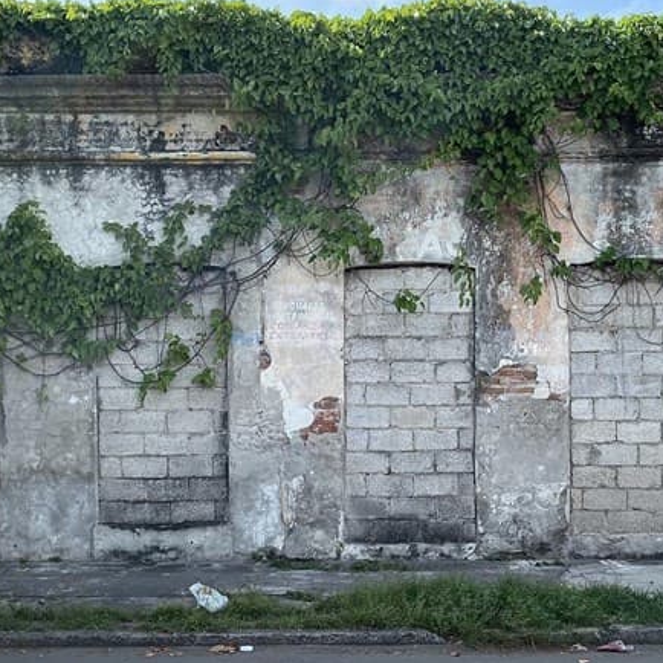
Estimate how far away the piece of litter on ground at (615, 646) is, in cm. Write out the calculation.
Edge pixels: (596, 647), (634, 649)
Physical span ≈ 24.6 cm
Span in the image = √((634 − 596)² + (649 − 647)²) = 38 px
Focal length ≈ 860 px
Distance from the camera = focal length × physical span ÷ span in the image = 860 × 24.6 ÷ 38 = 556.7 cm
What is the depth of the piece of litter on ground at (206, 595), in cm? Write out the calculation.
Edge pixels: (188, 587), (227, 606)
Physical span ≈ 30.3 cm
Span in the image = √((227 − 188)² + (606 − 587)²) = 43 px
Distance from the camera = focal length × physical span ÷ span in the image = 860 × 30.3 ÷ 43 = 606.0 cm
